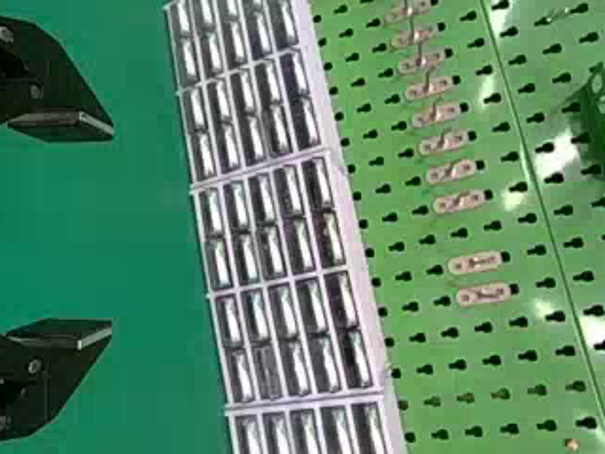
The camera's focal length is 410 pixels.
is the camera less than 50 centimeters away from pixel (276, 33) no
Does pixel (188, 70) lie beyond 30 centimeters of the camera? yes
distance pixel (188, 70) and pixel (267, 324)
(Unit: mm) 416 millimeters
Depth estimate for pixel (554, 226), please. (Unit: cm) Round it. 62 centimeters
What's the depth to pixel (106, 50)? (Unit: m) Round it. 0.51 meters
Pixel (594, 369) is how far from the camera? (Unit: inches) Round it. 23 inches
